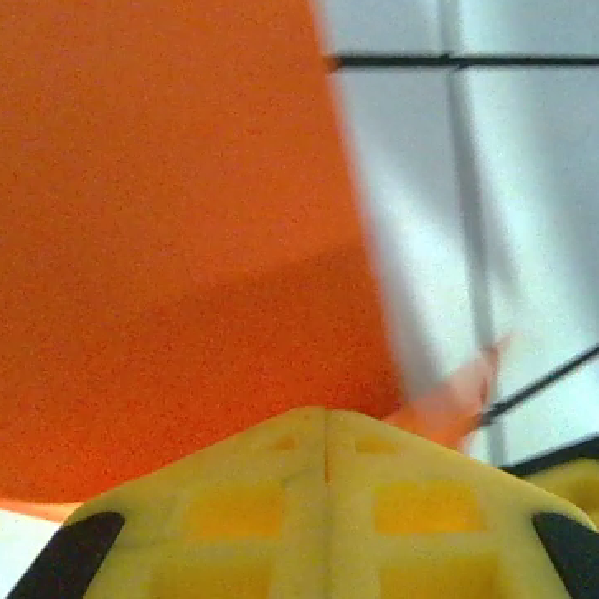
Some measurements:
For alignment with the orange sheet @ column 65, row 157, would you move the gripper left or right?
Left, that's it.
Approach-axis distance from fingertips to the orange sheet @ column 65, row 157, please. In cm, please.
Approx. 3.3 centimetres.
